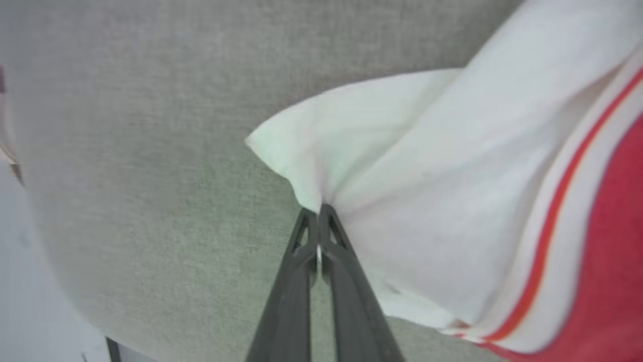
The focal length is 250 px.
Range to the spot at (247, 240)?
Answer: Its depth is about 13.7 cm.
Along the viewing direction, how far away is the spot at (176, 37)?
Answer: That's 12.1 cm.
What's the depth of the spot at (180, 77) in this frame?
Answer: The camera is 12.4 cm from the spot at (180, 77).
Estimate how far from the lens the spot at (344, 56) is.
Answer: Close to 10.3 cm.
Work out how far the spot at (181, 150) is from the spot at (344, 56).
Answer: Around 9.8 cm, point to point.
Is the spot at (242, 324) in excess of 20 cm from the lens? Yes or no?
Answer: no
